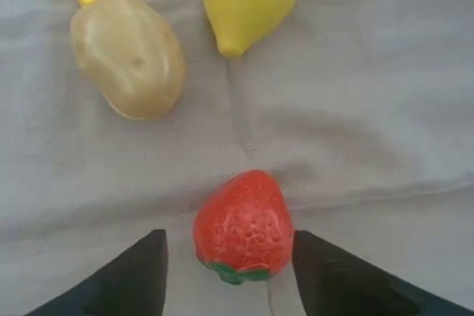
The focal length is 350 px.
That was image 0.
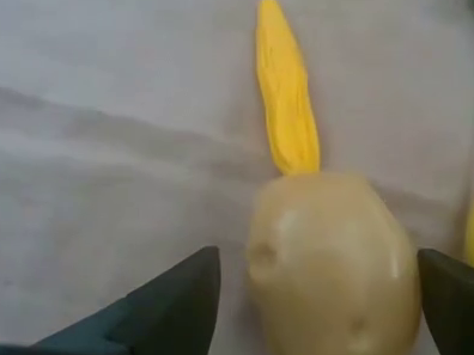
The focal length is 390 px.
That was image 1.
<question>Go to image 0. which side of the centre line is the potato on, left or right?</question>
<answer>Left.</answer>
